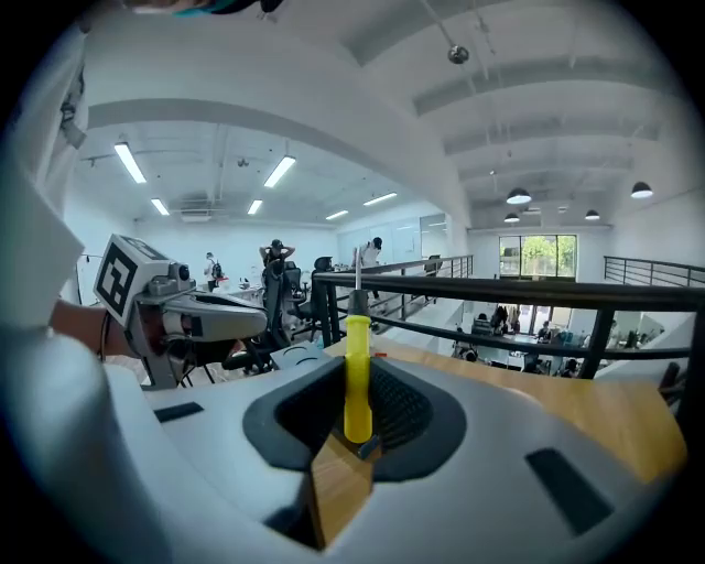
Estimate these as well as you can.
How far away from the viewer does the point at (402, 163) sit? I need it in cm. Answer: 193
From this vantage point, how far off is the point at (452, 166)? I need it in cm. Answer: 371
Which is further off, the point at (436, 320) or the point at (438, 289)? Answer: point at (436, 320)
